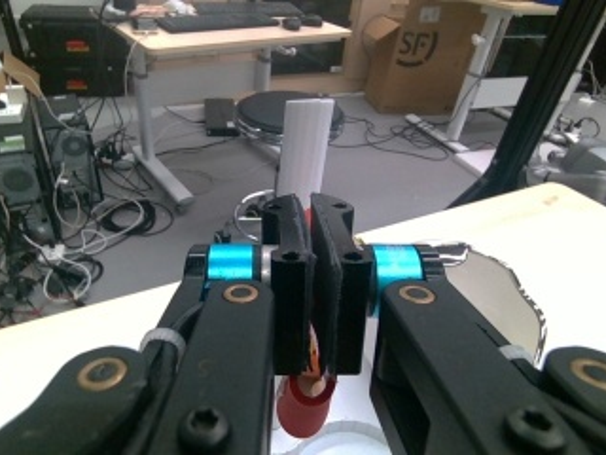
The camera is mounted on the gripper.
From where the picture was taken, the surface at (8, 217) is about 1.2 m away.
The surface at (381, 46) is at a depth of 2.5 m.
The camera sees the surface at (294, 36) at a depth of 1.4 m.
The distance from the camera to the surface at (76, 332) is 0.4 m.
The surface at (8, 217) and the surface at (601, 382) are 1.5 m apart.
From the viewpoint of this photo, the surface at (483, 167) is 2.2 m away.
The surface at (408, 137) is at a depth of 2.4 m.
